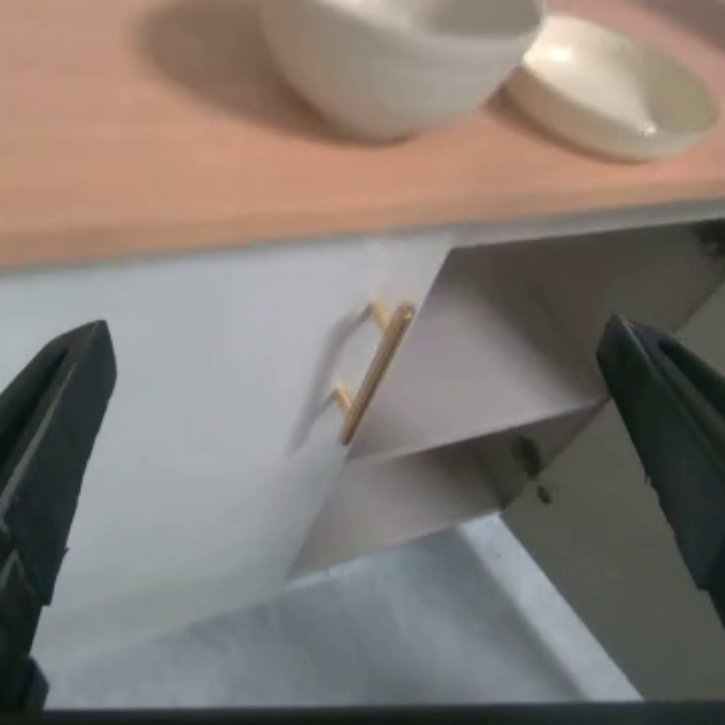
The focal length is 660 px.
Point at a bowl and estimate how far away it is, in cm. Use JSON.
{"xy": [397, 63], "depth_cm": 27.5}
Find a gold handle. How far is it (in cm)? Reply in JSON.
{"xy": [391, 323], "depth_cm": 39.4}
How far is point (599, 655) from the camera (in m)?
1.006
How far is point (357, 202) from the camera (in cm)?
28.8
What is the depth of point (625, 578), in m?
0.810
